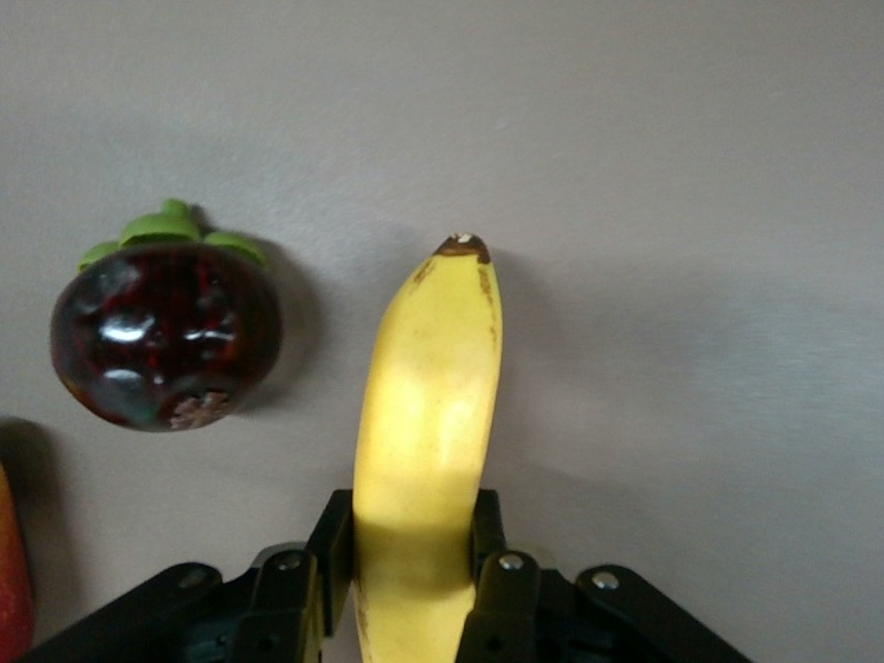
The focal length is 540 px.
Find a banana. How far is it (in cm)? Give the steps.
Position in the image: (431, 390)
Opposite edges: (358, 442), (485, 456)
Size in pixels = sqrt((485 - 358)^2 + (456 - 442)^2) = 128 px
Real size ≈ 3.3 cm
Distance from the camera = focal length * real size / size in pixels = 540 * 3.3 / 128 = 13.9 cm
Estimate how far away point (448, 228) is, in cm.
18.5
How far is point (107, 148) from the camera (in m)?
0.187
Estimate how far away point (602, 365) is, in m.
0.187
